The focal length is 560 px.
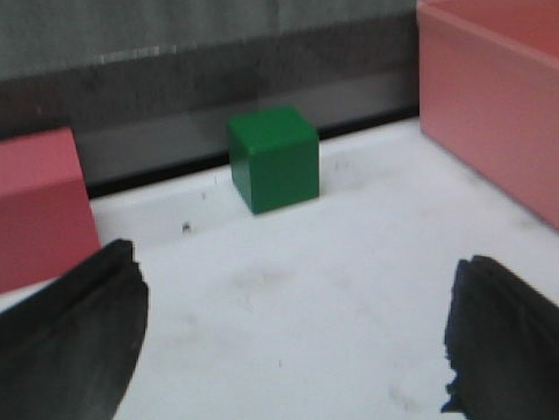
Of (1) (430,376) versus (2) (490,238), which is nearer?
(1) (430,376)

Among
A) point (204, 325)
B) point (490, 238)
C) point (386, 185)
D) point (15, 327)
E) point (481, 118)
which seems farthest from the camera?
point (386, 185)

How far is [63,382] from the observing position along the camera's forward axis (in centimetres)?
8.6

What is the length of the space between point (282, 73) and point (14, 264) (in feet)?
0.690

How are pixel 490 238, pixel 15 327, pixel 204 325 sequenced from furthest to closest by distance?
pixel 490 238 → pixel 204 325 → pixel 15 327

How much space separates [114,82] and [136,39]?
0.038 m

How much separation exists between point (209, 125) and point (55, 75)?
105mm

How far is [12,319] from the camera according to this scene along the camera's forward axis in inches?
3.20

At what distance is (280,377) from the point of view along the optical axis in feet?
0.901

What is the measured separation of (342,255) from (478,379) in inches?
9.61

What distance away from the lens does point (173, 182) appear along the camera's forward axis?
16.26 inches

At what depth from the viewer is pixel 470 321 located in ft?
0.336

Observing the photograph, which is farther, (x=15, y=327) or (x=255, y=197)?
(x=255, y=197)

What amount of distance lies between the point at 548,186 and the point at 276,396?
202mm

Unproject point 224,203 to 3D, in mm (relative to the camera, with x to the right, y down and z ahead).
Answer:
(-38, -5, 391)

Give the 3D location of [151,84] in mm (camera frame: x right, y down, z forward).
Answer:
(-85, -83, 373)

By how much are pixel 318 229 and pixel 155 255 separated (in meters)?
0.102

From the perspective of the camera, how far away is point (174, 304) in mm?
316

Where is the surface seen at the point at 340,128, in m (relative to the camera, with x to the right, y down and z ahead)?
(0.050, -0.066, 0.453)

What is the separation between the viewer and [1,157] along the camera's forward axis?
1.087 ft

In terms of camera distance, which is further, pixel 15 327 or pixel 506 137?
pixel 506 137

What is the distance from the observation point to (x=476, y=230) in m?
0.354

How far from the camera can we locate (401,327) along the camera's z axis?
0.296 metres
